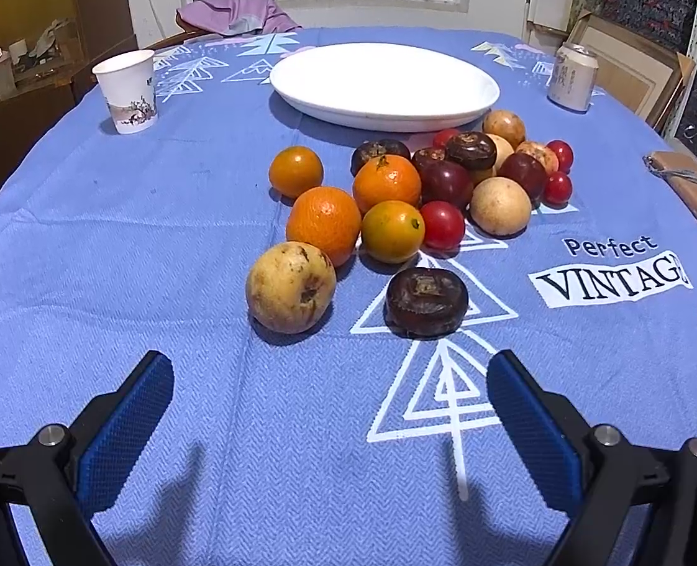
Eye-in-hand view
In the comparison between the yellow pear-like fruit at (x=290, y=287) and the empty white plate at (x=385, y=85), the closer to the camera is the yellow pear-like fruit.
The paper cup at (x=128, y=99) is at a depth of 324 mm.
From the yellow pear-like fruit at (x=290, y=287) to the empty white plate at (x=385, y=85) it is 355 mm.
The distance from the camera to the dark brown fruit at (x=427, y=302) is 189 mm.
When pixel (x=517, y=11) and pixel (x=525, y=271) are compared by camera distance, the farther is pixel (x=517, y=11).
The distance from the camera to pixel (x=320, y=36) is 583 mm.
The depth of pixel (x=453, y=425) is 163 mm.
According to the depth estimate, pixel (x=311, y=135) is 340 mm from the camera.
